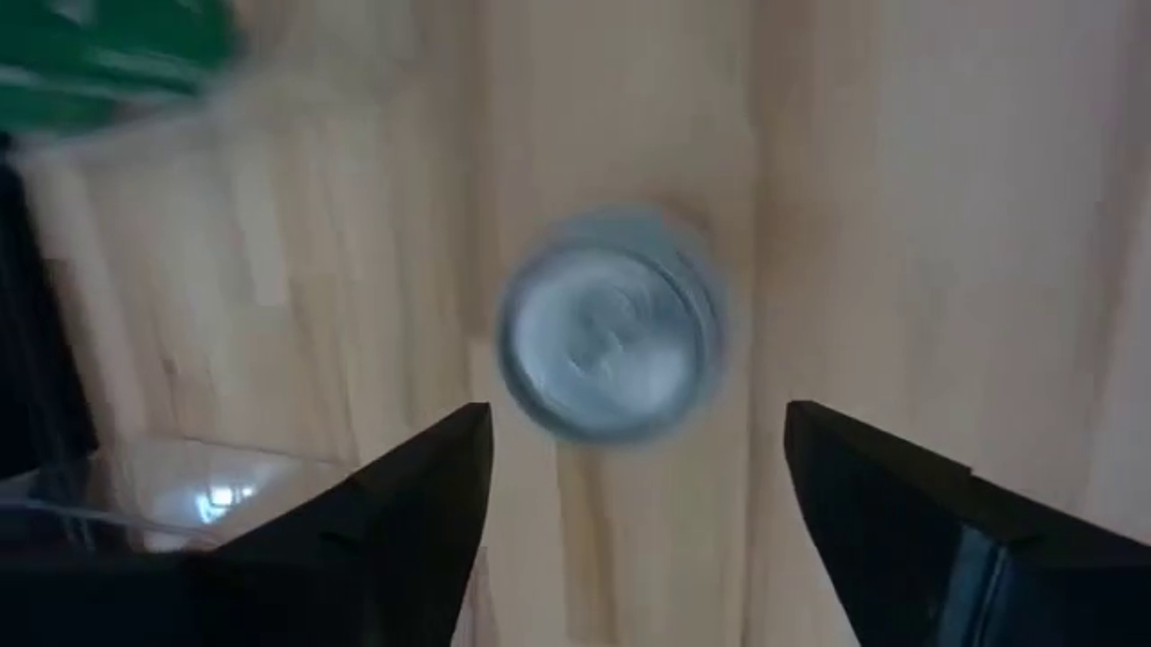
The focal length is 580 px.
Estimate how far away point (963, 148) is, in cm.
22.2
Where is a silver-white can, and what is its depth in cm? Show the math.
Position in the image: (614, 320)
Opposite edges: (499, 324), (723, 324)
Size in the image = 723 - 499 = 224 px
Real size ~ 5.7 cm
Distance = focal length * real size / size in the image = 580 * 5.7 / 224 = 14.8 cm
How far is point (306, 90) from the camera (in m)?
0.270
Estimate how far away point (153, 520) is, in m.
0.363
